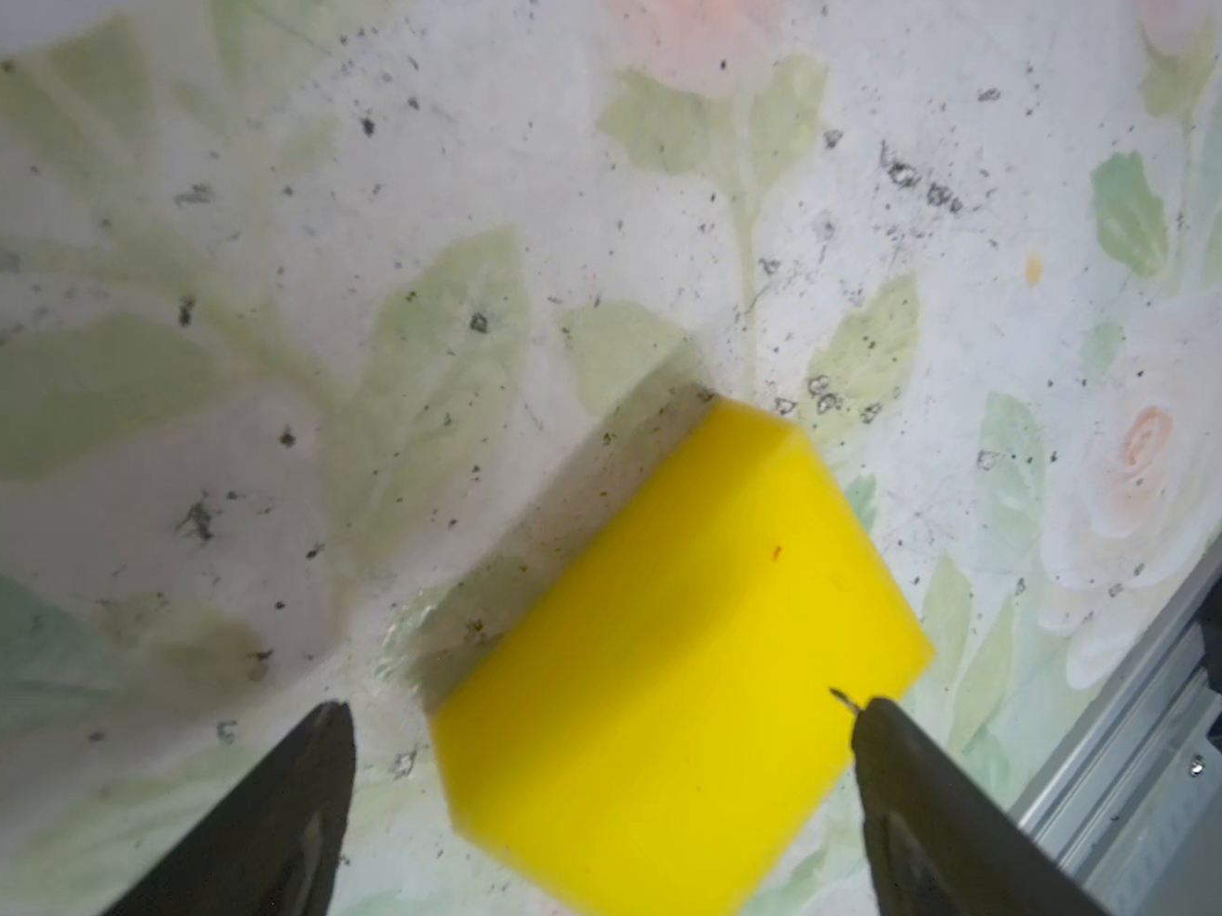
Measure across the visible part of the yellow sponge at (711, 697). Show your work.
Physical span ≈ 7.3 cm
Edges: (563, 575), (826, 792)
Span in pixels = sqrt((826 - 563)^2 + (792 - 575)^2) = 341 px
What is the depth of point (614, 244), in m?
0.120
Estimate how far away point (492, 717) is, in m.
0.111
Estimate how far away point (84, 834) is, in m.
0.099
